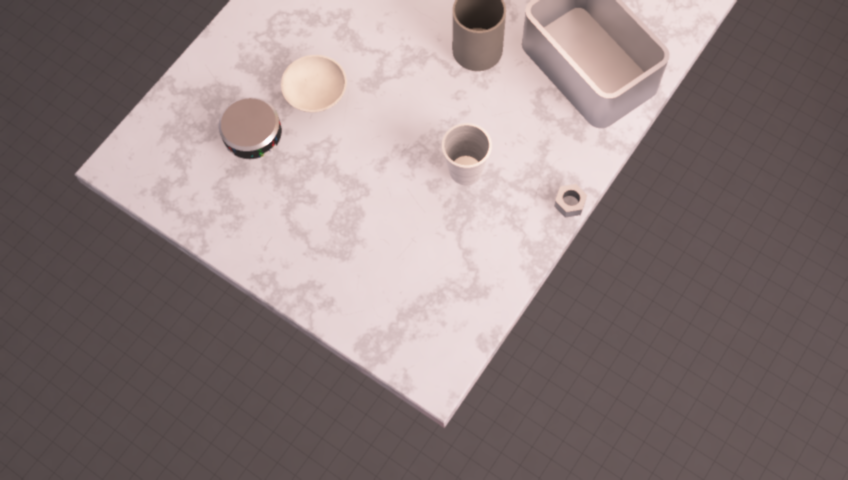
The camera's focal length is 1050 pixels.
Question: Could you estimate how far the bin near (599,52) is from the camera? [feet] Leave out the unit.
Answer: 5.0

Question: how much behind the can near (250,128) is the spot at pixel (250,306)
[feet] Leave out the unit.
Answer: 2.9

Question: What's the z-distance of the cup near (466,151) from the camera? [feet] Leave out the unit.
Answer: 4.8

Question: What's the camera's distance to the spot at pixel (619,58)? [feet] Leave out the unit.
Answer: 5.0

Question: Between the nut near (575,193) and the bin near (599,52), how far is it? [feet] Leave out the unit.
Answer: 0.8

